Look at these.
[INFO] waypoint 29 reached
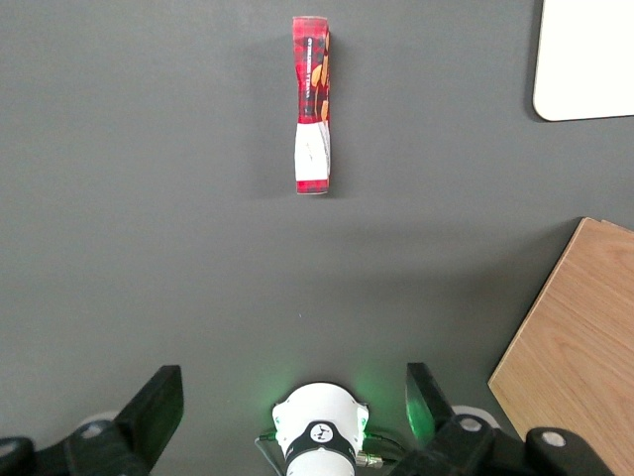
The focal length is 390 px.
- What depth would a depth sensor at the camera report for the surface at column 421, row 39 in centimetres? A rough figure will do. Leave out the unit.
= 54
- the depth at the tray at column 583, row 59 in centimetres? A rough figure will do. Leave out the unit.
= 55
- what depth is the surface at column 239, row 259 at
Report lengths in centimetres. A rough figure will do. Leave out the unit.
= 65
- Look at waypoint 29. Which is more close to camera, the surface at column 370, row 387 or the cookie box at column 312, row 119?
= cookie box at column 312, row 119
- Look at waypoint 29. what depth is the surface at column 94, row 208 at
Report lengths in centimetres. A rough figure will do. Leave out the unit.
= 62
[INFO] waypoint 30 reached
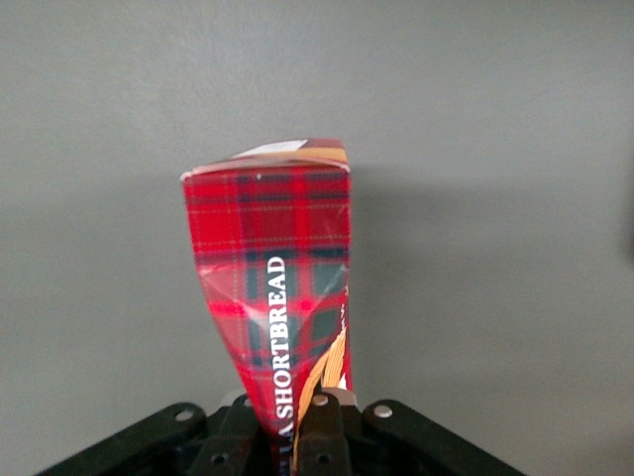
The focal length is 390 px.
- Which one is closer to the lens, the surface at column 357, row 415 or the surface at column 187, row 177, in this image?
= surface at column 187, row 177
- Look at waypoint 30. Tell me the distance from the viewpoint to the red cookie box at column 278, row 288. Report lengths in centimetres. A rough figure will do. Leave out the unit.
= 9
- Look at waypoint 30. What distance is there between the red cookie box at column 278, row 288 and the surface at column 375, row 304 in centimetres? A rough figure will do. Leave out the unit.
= 26
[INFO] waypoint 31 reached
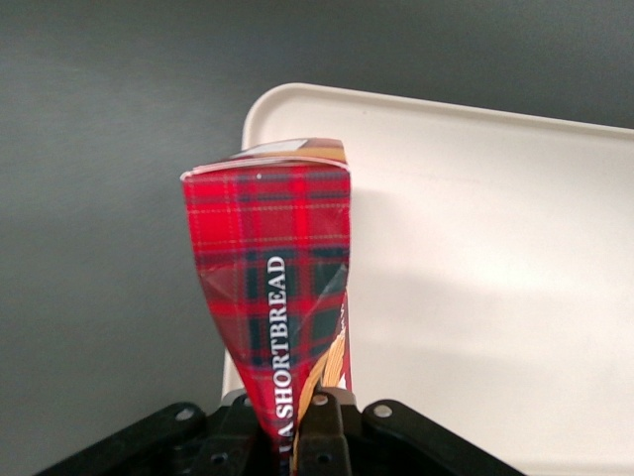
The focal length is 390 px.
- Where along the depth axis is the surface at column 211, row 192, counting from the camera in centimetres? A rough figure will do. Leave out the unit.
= 8
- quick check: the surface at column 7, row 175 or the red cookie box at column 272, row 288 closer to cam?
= red cookie box at column 272, row 288
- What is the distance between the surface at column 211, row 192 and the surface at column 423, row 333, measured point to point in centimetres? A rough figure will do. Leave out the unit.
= 23
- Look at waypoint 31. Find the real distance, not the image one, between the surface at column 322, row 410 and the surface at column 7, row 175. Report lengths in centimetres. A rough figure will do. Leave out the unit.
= 26
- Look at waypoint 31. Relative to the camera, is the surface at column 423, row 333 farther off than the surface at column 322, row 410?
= yep
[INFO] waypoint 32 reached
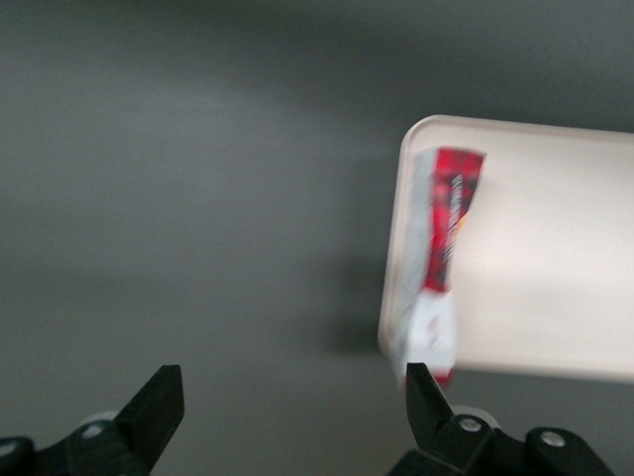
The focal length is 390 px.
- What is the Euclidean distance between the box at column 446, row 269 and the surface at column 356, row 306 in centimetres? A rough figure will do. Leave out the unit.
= 13
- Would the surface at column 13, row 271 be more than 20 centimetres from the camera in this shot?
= yep
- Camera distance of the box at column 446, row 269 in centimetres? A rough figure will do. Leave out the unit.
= 33
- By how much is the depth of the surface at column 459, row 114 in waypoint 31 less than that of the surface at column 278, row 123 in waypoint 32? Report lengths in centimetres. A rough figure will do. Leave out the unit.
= 13
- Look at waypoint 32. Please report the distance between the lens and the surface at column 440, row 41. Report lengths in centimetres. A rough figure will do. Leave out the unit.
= 40
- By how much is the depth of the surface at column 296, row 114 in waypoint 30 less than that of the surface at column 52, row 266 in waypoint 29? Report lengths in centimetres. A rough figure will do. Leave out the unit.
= 36
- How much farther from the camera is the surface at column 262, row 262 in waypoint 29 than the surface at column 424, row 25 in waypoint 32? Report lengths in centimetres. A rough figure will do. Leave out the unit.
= 26
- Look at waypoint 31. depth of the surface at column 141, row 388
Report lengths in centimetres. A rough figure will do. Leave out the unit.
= 26
